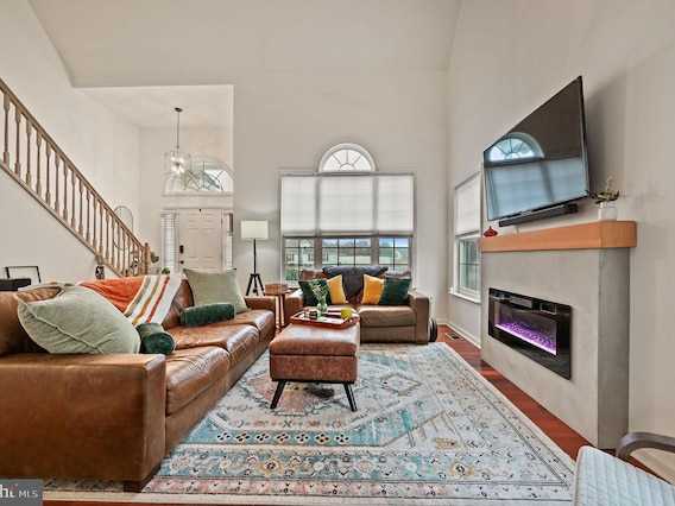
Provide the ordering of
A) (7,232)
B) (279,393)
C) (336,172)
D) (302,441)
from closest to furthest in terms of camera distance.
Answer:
(302,441) < (279,393) < (7,232) < (336,172)

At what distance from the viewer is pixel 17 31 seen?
4.71 m

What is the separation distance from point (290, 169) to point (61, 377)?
424cm

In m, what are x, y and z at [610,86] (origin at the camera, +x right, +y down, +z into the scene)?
(1.61, -0.99, 2.02)

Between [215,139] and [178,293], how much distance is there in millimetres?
4866

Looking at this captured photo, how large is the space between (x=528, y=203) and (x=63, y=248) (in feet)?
17.0

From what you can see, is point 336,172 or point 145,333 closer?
point 145,333

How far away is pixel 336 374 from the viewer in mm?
2272

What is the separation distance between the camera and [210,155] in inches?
282

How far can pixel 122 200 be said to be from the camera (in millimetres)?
6800

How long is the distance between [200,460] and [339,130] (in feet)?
15.2

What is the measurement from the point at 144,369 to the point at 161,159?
6.79 m

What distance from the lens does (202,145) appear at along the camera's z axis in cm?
716

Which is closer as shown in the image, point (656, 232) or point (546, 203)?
point (656, 232)

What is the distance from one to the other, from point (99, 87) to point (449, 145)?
5535 millimetres

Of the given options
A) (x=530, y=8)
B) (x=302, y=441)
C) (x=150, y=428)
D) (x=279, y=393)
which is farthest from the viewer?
(x=530, y=8)

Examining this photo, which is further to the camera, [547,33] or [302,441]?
[547,33]

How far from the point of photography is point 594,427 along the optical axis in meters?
1.85

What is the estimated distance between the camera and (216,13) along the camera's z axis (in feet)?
15.9

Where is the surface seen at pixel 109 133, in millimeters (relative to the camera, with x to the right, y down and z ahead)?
(-4226, -2223, 6440)

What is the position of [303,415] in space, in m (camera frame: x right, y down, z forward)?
(-0.22, 1.05, 2.23)

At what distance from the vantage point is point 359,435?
199cm

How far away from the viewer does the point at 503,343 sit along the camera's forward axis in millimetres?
2961
